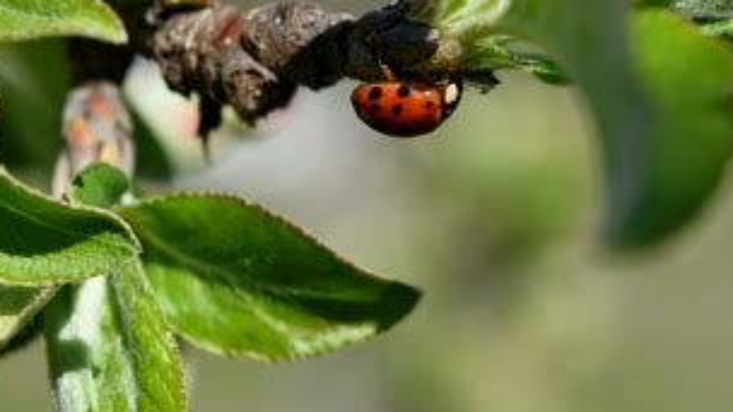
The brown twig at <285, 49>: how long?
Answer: about 2.3 centimetres
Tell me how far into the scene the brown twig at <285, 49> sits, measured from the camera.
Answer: about 15.0 centimetres
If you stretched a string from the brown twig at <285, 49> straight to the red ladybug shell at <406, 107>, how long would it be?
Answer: about 1.4 centimetres
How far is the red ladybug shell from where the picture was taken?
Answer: about 14.0 centimetres
